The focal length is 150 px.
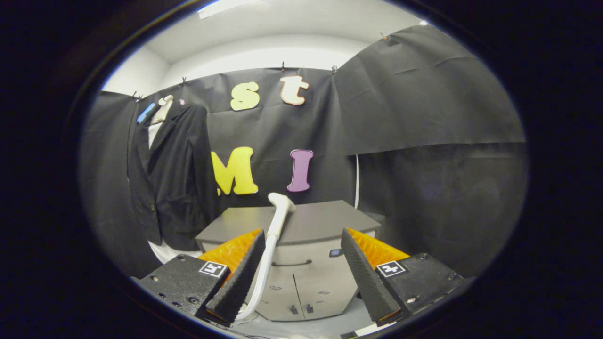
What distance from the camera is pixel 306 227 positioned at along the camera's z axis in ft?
1.350

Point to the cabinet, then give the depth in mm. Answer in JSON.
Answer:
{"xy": [301, 226], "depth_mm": 423}

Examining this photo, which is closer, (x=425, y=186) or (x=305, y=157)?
(x=425, y=186)

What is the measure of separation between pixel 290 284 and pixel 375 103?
92.2cm

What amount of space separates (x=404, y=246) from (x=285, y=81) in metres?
1.387

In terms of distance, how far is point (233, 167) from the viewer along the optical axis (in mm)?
869

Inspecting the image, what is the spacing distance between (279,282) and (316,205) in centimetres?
38.9

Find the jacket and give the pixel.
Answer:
[172, 179]

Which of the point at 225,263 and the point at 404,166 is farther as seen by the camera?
the point at 404,166

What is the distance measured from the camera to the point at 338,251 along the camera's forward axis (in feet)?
1.194

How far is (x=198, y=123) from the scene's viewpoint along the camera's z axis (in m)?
0.418

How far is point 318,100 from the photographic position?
0.945 m

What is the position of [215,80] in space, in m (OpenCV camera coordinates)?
(-0.679, -0.787, 0.772)

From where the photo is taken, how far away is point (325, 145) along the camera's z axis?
1005mm

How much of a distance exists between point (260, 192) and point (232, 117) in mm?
590

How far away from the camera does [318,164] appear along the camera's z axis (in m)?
1.010

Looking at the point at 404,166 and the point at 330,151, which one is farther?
the point at 330,151

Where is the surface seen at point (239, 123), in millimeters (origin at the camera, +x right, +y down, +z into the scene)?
(-425, -357, 854)

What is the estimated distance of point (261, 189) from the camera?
3.047 feet
